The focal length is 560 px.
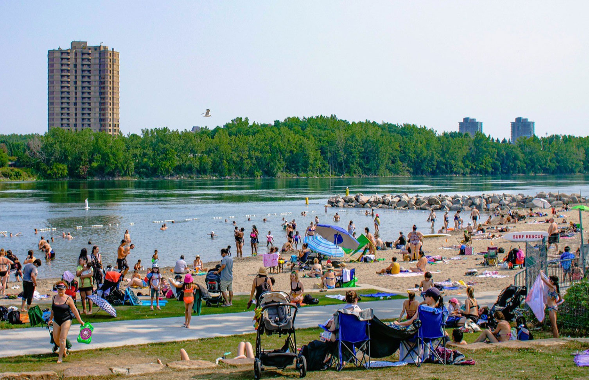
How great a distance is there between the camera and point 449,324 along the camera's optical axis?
471 inches

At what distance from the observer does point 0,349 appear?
33.1ft

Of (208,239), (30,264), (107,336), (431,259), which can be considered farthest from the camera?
(208,239)

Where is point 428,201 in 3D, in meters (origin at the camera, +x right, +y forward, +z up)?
(15.50, 65.12, -1.29)

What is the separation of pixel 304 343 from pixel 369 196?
65.3 metres

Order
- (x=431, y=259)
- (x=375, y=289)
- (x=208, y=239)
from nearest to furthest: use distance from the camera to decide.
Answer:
(x=375, y=289), (x=431, y=259), (x=208, y=239)

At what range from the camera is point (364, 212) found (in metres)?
60.6

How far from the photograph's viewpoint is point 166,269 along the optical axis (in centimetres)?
2566

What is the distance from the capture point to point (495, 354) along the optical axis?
30.0ft

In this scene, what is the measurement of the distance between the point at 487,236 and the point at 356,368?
26.7m

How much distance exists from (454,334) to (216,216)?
44.2 metres

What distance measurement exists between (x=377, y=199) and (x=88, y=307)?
2240 inches

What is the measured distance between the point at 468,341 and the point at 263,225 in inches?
1418

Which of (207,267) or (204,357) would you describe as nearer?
(204,357)

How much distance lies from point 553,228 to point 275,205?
143 ft

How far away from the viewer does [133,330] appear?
1180 centimetres

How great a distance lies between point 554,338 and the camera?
10.0 meters

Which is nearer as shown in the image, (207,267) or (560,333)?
(560,333)

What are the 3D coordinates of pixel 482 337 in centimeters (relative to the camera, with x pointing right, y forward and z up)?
(353, 1054, -276)

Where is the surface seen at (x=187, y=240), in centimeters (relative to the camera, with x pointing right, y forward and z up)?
(-717, 3759, -336)

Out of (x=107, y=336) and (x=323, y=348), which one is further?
(x=107, y=336)

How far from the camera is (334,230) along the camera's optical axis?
24906mm

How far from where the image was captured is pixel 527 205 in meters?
61.7
